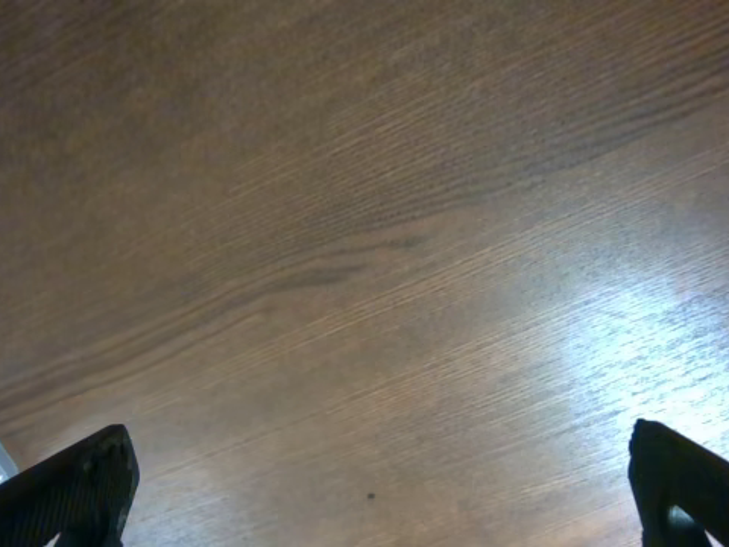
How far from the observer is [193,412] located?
12.62 inches

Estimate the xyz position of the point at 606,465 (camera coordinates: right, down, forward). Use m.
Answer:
(0.157, 0.124, 0.315)

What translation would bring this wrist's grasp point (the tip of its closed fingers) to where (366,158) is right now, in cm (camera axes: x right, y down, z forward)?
(0.0, -9.8, 17.8)

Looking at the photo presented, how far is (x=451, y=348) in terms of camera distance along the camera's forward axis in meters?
0.300

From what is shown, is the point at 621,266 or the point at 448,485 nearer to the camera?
the point at 621,266

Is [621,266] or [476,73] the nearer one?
[476,73]

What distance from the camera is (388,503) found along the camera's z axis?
1.088ft

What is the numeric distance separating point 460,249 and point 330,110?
107 mm

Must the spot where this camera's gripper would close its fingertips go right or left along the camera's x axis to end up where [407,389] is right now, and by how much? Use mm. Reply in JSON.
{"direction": "right", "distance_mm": 26}

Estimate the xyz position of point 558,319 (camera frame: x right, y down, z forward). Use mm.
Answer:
(115, 27, 291)

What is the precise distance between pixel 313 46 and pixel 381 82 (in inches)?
1.60

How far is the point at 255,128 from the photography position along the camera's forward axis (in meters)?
0.272

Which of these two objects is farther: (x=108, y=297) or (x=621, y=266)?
(x=108, y=297)

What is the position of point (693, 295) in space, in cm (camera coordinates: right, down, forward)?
(19.2, 1.3, 28.3)

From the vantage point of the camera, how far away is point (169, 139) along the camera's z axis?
0.275m

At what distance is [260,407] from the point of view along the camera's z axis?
31.7cm

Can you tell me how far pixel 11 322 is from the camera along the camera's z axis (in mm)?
311

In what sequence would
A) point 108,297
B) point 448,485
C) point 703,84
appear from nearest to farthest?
point 703,84 < point 108,297 < point 448,485

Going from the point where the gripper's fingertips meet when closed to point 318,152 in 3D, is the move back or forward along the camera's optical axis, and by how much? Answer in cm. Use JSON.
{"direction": "forward", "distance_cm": 17.8}

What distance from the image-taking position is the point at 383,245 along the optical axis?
11.23 inches

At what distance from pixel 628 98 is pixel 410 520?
29.3 cm

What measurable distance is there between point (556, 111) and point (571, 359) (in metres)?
0.145

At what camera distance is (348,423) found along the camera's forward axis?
317mm

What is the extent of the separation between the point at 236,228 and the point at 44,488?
222 millimetres

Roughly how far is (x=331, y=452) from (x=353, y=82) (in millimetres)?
227

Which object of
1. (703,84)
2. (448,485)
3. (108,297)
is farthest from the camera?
(448,485)

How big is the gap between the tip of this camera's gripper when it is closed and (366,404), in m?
0.223
